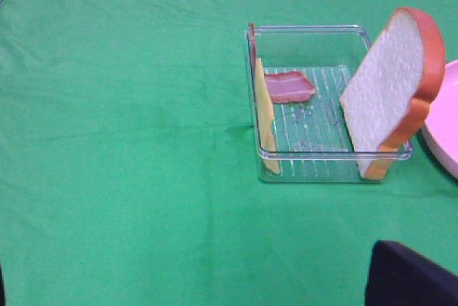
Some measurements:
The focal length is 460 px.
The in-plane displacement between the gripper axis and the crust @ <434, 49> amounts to 19.8 centimeters right and 2.2 centimeters up.
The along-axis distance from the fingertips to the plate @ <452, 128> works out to 34.3 centimeters.
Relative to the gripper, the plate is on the right.
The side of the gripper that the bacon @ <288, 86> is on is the right.
